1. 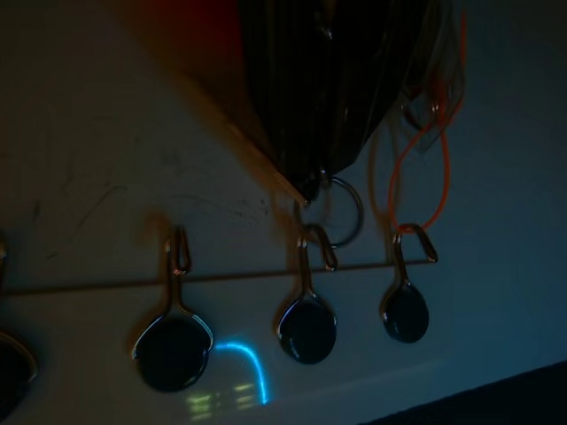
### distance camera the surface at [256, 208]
117 mm

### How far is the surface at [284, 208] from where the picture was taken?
121 mm

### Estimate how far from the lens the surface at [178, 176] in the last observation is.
109 mm

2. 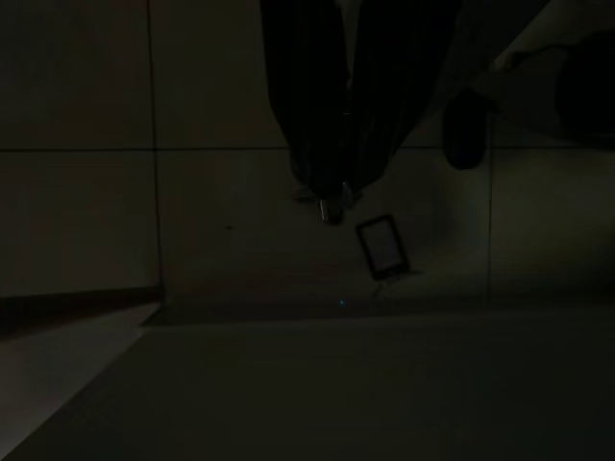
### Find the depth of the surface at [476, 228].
658 mm

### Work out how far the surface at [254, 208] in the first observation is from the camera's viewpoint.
117 mm

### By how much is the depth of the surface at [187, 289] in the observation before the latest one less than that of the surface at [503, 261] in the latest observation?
547 mm

